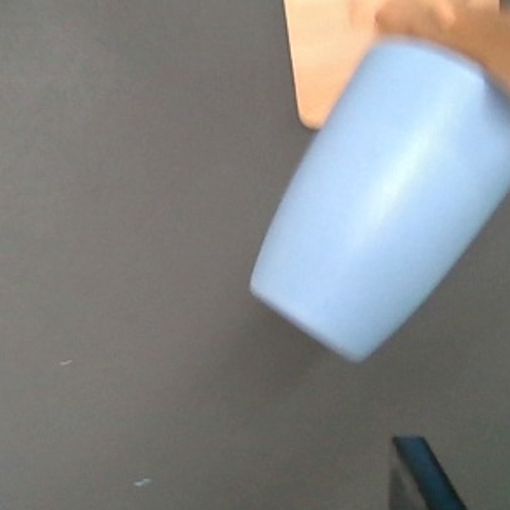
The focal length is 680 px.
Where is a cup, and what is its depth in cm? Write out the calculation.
Pixel: (422, 147)
Edge pixels: (301, 328), (476, 65)
Size in the image = sqrt((476 - 301)^2 + (328 - 65)^2) = 316 px
Physical size: about 11.0 cm
Depth = focal length * physical size / size in the image = 680 * 11.0 / 316 = 23.7 cm
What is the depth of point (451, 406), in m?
0.63
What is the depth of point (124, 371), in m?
0.65
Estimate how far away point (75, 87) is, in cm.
55.7
